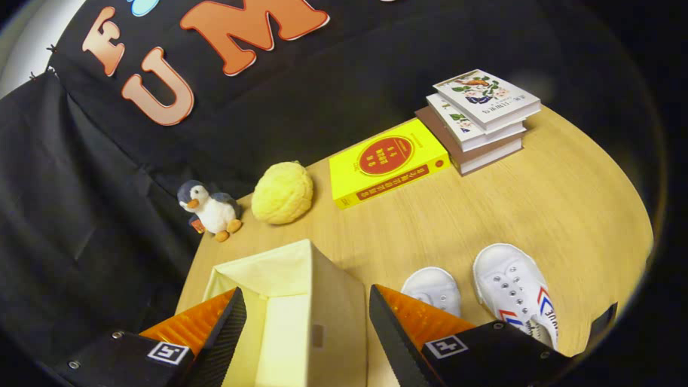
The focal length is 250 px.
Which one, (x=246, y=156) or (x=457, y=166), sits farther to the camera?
(x=246, y=156)

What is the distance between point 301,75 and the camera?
0.647 m

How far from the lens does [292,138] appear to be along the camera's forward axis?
0.806 meters

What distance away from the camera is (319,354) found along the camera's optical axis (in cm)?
19.5

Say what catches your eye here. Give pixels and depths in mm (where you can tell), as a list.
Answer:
- small plush penguin (209,208): 673 mm
- storage box (295,330): 369 mm
- yellow book (388,161): 552 mm
- knobbly yellow ball (282,193): 555 mm
- desk (536,211)

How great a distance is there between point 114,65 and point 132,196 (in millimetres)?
702

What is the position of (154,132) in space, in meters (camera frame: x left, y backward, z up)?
(0.744, -0.749, 0.287)

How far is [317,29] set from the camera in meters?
0.539

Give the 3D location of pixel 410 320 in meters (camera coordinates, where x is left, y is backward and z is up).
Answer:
(-0.034, -0.101, -0.069)

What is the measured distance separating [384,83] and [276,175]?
0.447m

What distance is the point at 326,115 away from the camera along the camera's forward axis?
2.447 feet

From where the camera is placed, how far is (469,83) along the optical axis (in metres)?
0.530

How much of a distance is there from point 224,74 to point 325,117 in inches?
14.22

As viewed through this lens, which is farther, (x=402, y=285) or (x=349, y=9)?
(x=349, y=9)

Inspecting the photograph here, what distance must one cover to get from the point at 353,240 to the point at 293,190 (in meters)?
0.193

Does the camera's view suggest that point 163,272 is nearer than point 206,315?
No

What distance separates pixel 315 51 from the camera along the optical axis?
1.941 feet

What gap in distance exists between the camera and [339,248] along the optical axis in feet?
1.601
